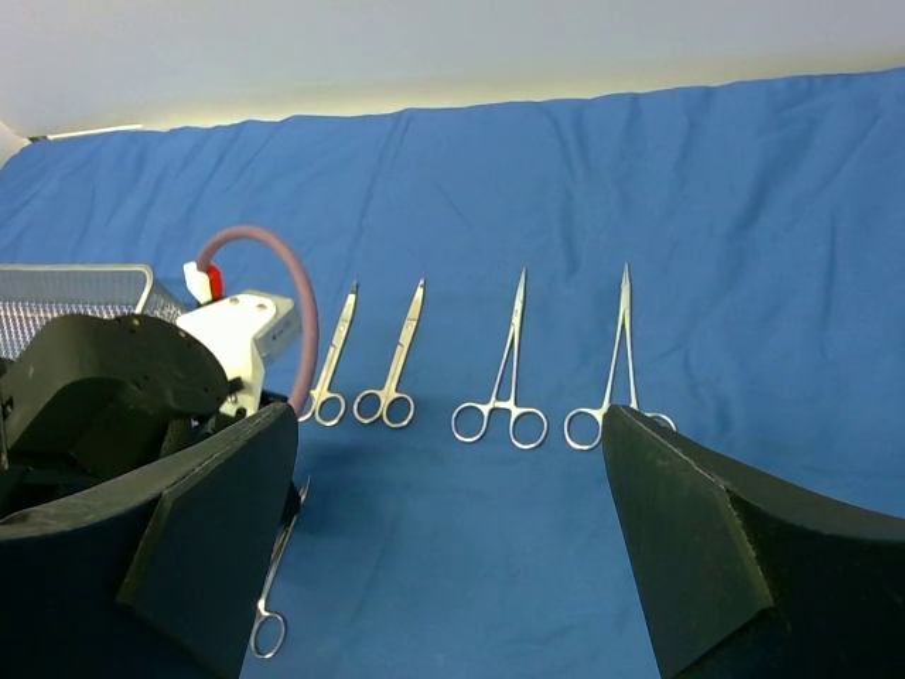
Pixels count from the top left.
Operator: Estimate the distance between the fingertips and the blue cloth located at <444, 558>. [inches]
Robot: Approximately 10 inches.
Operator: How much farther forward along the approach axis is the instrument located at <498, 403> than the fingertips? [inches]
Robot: Approximately 6 inches.
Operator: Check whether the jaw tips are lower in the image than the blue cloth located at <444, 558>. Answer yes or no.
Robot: No.
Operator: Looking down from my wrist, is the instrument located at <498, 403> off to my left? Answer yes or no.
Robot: No.
